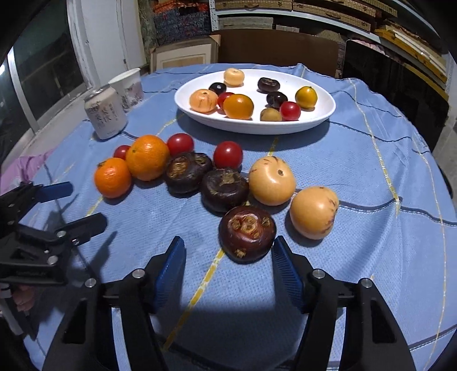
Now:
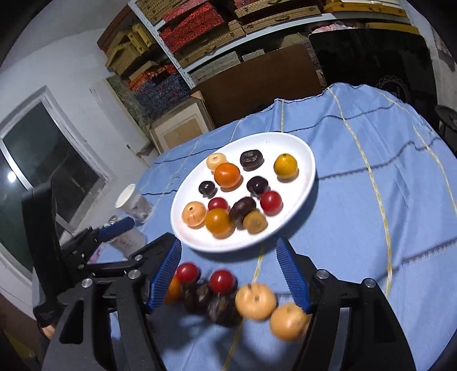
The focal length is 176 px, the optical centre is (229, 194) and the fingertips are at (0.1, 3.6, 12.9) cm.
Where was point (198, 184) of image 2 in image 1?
[209, 84]
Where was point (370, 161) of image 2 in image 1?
[373, 133]
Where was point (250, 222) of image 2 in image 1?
[269, 115]
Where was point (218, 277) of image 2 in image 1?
[227, 148]
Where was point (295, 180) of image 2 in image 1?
[310, 111]
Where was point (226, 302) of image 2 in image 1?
[234, 174]
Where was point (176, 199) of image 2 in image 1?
[183, 87]
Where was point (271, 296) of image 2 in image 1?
[293, 178]
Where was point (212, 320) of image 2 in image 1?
[210, 193]
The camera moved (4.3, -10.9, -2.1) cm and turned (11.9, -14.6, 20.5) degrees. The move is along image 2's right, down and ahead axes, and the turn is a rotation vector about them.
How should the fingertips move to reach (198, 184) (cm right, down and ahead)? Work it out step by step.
Match in image 1: (209, 84)
Lens distortion: too large to triangulate
Depth by eye ≈ 36.3 cm
Right of the camera = (x - centre x) * depth / focal length = (198 - 229) * 36.3 / 176 = -6.4 cm
Down from the camera = (y - centre y) * depth / focal length = (184 - 194) * 36.3 / 176 = -2.1 cm
From the fingertips = (right, down, depth) - fingertips = (-6.4, -2.1, 36.3) - (0.1, 3.6, 12.9) = (-6.5, -5.7, 23.4) cm
Between the fingers? no
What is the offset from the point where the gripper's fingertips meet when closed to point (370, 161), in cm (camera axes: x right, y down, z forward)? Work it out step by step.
Match in image 1: (373, 133)
Lens distortion: too large to triangulate
Depth by eye ≈ 20.1 cm
Right of the camera ≈ 21.3 cm
Down from the camera ≈ -5.0 cm
From the fingertips = (right, down, depth) - fingertips = (21.3, -5.0, 20.1) - (0.1, 3.6, 12.9) = (21.2, -8.6, 7.2) cm
Between the fingers? no
